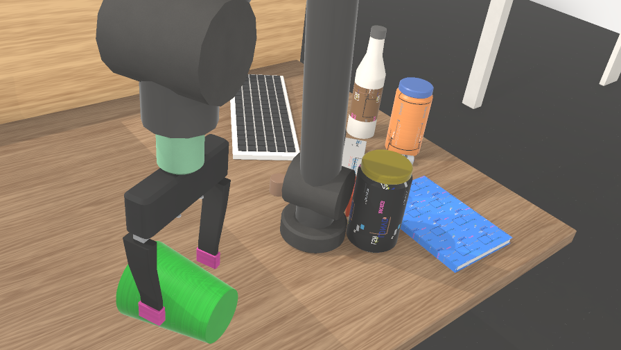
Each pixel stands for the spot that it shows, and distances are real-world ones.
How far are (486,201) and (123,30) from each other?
33.31 inches

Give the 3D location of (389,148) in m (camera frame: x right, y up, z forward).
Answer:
(0.161, 0.053, 1.213)

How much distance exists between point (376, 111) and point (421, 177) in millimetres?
184

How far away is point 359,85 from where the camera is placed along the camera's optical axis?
3.940ft

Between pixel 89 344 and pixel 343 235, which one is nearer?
pixel 89 344

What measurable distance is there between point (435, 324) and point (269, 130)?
538 millimetres

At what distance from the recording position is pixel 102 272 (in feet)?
2.808

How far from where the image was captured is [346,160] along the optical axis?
1139 mm

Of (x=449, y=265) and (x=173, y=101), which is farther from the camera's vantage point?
(x=449, y=265)

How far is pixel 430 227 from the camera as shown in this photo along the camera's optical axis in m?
1.009

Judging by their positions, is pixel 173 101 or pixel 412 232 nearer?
pixel 173 101

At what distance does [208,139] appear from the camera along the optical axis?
1.829ft

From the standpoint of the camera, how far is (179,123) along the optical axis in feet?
1.515

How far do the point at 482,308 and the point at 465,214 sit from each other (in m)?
1.243

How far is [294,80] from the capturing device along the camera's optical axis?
146.1 centimetres

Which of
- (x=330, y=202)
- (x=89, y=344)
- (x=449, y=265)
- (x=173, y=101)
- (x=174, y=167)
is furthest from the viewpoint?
(x=449, y=265)

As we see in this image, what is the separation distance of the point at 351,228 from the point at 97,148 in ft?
1.673

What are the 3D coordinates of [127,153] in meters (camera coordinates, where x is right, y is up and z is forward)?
(-0.341, 0.039, 1.114)

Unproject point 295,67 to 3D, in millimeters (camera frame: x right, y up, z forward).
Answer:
(-38, 273, 1523)

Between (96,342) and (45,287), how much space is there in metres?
0.127

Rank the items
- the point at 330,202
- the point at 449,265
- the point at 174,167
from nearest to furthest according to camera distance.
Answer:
the point at 174,167 → the point at 330,202 → the point at 449,265

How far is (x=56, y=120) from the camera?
1183 mm

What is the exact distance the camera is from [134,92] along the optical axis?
4.276ft
